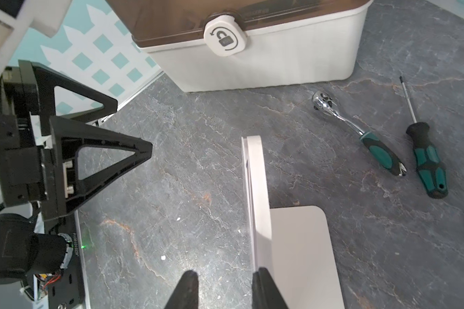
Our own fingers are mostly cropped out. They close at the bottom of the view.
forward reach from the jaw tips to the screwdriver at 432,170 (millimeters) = 167
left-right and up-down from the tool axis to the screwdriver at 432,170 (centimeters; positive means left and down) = (-23.4, 4.1)
